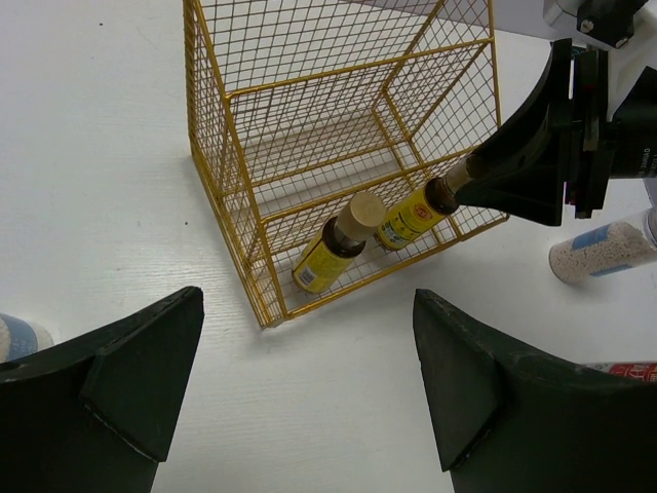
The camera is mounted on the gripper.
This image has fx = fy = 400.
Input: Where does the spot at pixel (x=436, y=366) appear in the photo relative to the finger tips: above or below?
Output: The spot at pixel (x=436, y=366) appears below the finger tips in the photo.
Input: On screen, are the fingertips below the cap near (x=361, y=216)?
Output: Yes.
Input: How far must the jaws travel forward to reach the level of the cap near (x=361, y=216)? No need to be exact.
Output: 0.11 metres along the approach axis.
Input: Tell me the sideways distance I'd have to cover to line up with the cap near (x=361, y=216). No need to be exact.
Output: 0.03 metres to the right, more or less.
